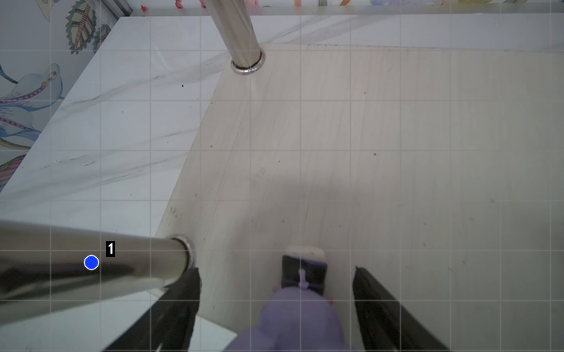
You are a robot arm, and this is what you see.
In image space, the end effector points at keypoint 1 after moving up.
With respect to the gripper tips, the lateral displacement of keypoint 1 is 0.06 metres left.
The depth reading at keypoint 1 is 0.07 metres.
